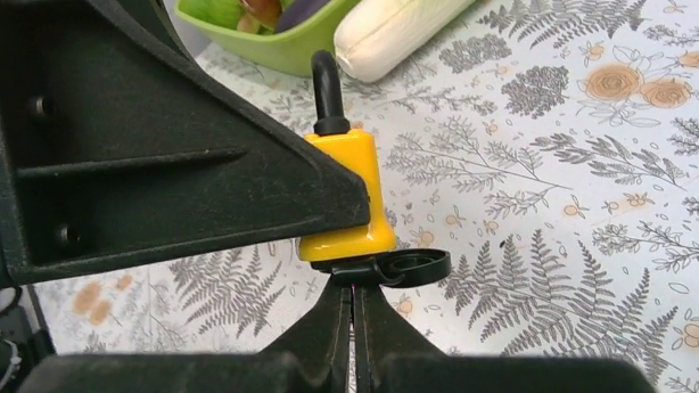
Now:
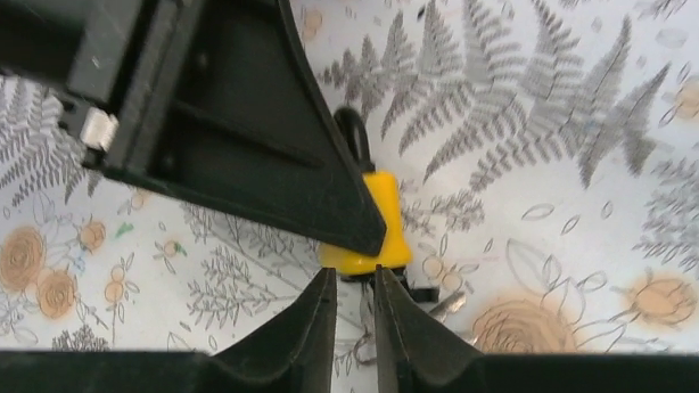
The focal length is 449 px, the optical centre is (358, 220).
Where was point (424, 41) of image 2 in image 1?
[503, 264]
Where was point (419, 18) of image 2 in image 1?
[500, 247]
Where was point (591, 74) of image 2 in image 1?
[621, 305]
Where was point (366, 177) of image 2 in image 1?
moved
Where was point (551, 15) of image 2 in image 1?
[593, 259]
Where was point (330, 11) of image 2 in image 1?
[439, 233]
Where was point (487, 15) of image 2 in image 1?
[548, 252]
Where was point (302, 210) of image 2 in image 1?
moved
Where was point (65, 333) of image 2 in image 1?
out of view
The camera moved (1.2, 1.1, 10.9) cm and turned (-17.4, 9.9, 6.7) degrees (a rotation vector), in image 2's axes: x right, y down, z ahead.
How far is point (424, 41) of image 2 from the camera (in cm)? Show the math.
In image 1: (503, 264)
Lens distortion: small
Without the rotation = (503, 264) rotated by (17.4, -9.9, -6.7) degrees = (419, 115)
Disparity in y = 115 - 41 = 74 px
Pixels from centre = 115 - 220 = -105 px
Depth = (focal length * move down - pixels from centre * move ahead) / disparity = (449 * 1.1 - (-105) * 10.9) / 74 = (493.9 - (-1144.5)) / 74 = 1638.4 / 74 = 22.1 cm
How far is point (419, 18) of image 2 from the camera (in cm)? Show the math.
In image 1: (500, 247)
Lens distortion: small
Without the rotation = (500, 247) rotated by (17.4, -9.9, -6.7) degrees = (415, 98)
Disparity in y = 98 - 18 = 80 px
Pixels from centre = 98 - 220 = -122 px
Depth = (focal length * move down - pixels from centre * move ahead) / disparity = (449 * 1.1 - (-122) * 10.9) / 80 = (493.9 - (-1329.8)) / 80 = 1823.7 / 80 = 22.8 cm
